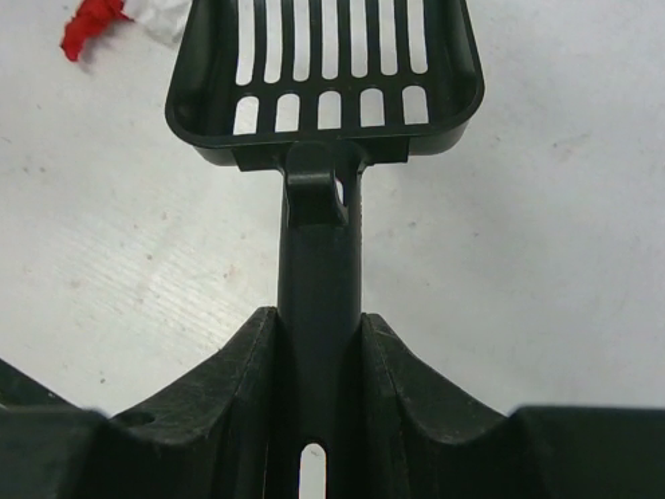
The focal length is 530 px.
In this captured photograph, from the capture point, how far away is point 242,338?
0.384 feet

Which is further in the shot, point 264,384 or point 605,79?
point 605,79

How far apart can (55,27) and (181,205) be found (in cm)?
13.8

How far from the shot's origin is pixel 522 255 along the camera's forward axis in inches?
12.25

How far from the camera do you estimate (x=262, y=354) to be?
4.29 inches

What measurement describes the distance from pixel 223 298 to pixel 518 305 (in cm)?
17.7

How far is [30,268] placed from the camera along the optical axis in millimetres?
330

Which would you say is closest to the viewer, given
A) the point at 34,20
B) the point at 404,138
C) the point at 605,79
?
the point at 404,138

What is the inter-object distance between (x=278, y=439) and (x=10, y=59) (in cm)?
32.8

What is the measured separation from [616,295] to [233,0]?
10.25 inches

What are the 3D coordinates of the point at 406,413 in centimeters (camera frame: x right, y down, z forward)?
(1.1, 2.4, 7.6)

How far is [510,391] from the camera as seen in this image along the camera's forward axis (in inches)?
12.31

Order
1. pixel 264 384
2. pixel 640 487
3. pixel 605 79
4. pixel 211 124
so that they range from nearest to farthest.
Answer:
pixel 640 487, pixel 264 384, pixel 211 124, pixel 605 79

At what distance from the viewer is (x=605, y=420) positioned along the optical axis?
34 millimetres

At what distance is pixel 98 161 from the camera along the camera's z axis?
0.326 metres

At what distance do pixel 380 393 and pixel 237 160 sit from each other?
99mm

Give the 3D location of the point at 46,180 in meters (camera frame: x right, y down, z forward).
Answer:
(-0.180, -0.043, 0.329)

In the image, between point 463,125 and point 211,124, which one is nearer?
point 463,125

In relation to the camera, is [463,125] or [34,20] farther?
[34,20]

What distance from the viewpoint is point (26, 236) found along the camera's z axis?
13.00 inches

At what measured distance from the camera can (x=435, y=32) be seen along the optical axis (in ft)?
0.640

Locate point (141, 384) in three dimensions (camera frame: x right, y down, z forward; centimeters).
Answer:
(-11.9, 8.4, 32.7)
